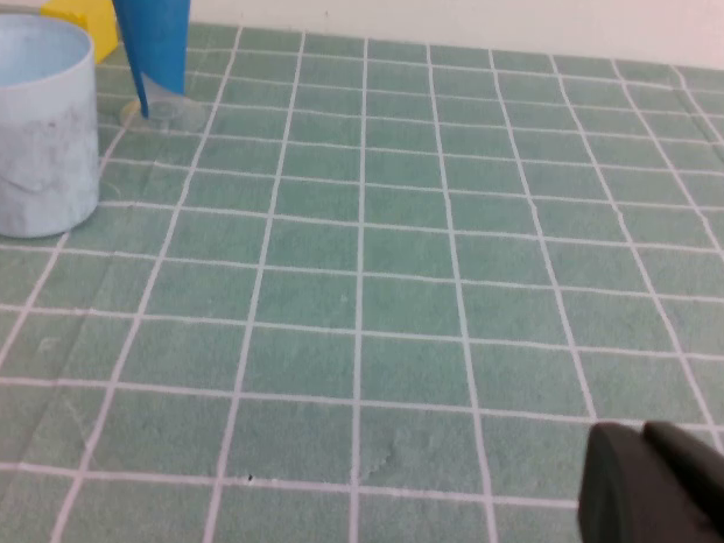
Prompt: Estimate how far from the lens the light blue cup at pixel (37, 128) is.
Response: 300 mm

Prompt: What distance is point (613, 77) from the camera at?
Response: 549 mm

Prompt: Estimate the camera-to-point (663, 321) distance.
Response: 342 mm

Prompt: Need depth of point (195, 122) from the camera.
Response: 441 mm

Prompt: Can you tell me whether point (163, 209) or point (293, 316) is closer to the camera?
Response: point (293, 316)

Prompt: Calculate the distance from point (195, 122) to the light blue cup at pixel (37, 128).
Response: 148 mm

